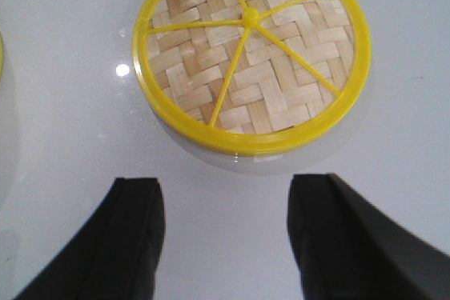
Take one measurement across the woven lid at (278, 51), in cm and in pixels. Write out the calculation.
Real span ≈ 21.4 cm
Edge pixels: (134, 51), (369, 51)
Apparent span = 369 − 134 = 235 px
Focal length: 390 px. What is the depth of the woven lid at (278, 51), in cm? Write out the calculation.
Distance from the camera = focal length × real span ÷ apparent span = 390 × 21.4 ÷ 235 = 35.5 cm
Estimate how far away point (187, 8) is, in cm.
37.1
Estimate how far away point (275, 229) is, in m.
0.312
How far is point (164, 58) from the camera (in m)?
0.354
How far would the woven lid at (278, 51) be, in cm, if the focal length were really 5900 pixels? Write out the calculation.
Distance from the camera = focal length × real span ÷ apparent span = 5900 × 21.4 ÷ 235 = 537.3 cm
